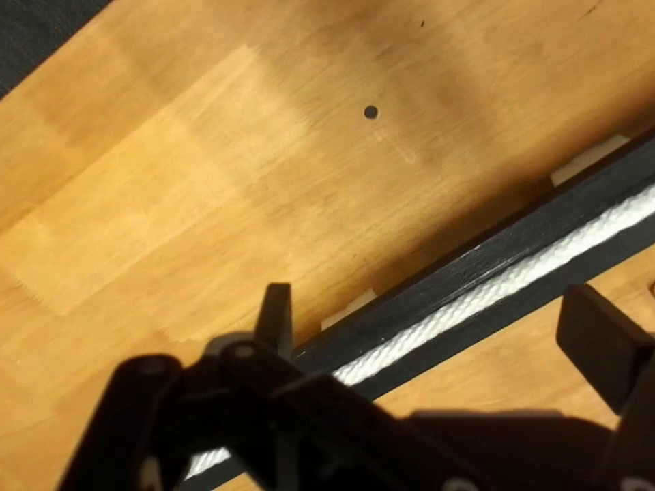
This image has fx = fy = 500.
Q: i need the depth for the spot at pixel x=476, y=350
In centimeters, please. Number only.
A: 42.9
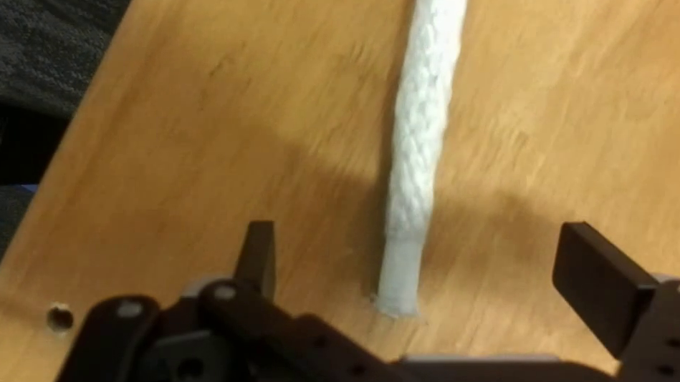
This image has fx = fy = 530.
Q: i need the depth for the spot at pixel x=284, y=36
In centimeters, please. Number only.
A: 17.9
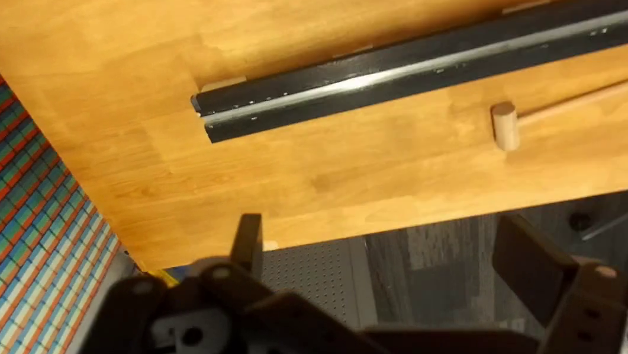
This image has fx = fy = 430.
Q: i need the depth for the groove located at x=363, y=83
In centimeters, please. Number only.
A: 51.6
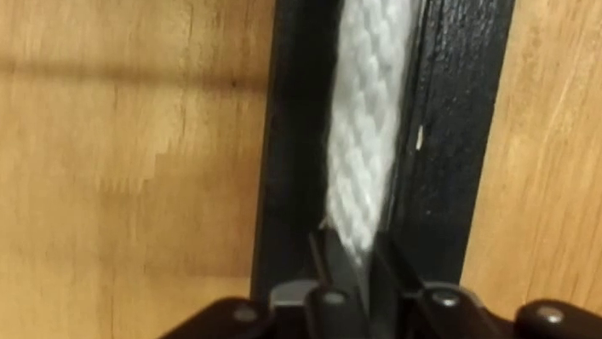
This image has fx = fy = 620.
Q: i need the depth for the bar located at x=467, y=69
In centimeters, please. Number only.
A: 19.2
